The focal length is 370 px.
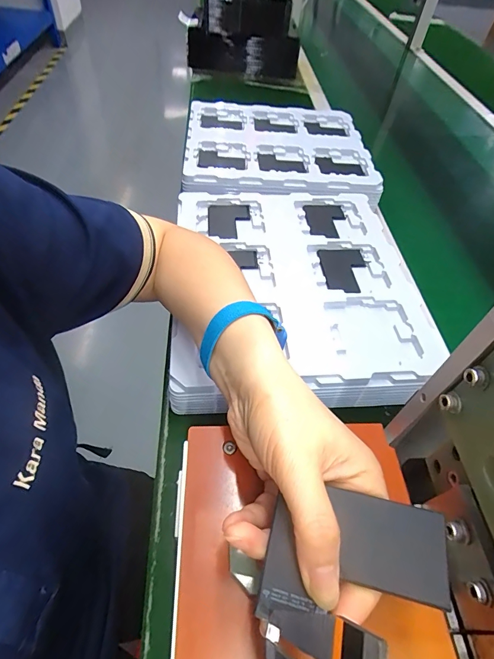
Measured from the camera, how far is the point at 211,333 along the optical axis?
25.9cm

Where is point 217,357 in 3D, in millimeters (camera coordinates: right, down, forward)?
(-20, 19, 250)

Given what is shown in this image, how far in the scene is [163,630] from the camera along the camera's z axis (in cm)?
27.3

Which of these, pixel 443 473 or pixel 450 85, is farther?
pixel 450 85

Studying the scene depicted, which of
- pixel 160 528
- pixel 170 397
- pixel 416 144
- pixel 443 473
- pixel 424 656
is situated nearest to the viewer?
pixel 424 656

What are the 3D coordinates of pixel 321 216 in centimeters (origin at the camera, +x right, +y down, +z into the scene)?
(10.7, -16.4, 53.4)

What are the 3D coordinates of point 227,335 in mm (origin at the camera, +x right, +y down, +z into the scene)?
(-13, 4, 243)

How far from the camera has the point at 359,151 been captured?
0.650 meters

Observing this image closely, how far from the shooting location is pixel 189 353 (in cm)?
36.1

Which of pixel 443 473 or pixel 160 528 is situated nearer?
pixel 443 473

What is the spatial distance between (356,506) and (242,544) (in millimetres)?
57

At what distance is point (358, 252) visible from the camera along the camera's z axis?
1.586ft

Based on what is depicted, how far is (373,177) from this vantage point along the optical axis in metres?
0.602

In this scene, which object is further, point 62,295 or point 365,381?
point 365,381

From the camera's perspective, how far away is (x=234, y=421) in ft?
0.713

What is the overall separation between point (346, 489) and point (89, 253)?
241 millimetres

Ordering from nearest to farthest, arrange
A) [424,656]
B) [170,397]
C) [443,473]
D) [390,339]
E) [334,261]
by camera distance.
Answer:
[424,656], [443,473], [170,397], [390,339], [334,261]

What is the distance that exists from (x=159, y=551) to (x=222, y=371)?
0.566 feet

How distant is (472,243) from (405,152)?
291 mm

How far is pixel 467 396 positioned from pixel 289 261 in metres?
0.299

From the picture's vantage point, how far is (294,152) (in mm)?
635

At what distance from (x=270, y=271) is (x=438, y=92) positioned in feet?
3.845

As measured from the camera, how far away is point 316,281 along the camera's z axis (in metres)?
0.436
